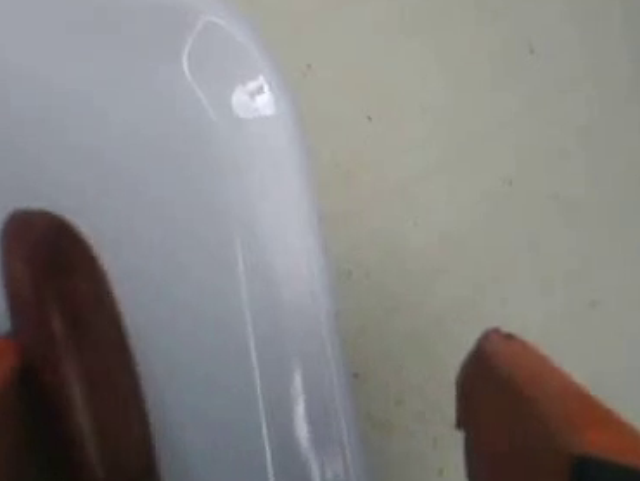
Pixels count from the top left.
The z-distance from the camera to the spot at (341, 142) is 0.21 metres.
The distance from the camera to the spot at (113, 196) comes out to 0.14 metres.
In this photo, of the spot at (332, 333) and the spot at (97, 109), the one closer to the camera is the spot at (97, 109).
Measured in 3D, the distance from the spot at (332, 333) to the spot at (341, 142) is 0.06 metres.
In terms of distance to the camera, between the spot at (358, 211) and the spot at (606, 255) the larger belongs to the spot at (606, 255).
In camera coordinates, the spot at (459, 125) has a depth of 0.26 metres.
